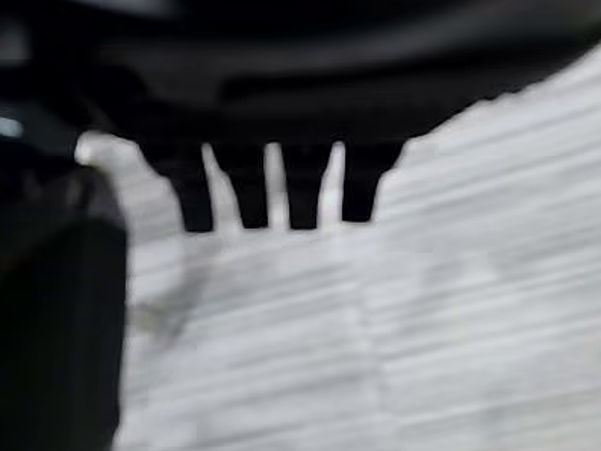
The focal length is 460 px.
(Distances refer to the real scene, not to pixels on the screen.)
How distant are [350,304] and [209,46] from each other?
63.3cm

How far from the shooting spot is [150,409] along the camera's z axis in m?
0.723

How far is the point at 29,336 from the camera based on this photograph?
7.5cm

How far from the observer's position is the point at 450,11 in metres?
0.062

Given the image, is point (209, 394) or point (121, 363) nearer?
point (121, 363)

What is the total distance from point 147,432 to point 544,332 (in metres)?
0.602

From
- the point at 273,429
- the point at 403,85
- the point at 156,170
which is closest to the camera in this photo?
the point at 403,85

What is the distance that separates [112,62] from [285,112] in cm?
2.6

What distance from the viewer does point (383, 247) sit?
2.250 ft

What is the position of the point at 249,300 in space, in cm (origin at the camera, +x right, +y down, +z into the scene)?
(-8.4, 12.2, 72.9)

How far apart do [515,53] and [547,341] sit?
60.8 centimetres

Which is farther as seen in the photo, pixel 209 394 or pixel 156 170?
pixel 209 394

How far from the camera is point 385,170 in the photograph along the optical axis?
142mm

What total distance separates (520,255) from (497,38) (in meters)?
0.622

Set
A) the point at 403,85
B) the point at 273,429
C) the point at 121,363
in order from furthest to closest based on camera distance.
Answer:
the point at 273,429 > the point at 121,363 > the point at 403,85

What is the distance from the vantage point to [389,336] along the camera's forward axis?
639 millimetres

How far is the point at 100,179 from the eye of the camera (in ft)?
0.275

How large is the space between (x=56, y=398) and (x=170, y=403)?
70.5 centimetres

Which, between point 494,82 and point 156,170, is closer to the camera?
point 494,82

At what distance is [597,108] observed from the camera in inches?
25.90

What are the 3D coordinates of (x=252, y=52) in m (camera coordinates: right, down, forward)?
(-0.007, -0.024, 0.064)

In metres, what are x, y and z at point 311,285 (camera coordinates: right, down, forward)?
(0.016, 0.093, 0.702)

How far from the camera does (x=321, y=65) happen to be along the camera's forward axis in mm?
66
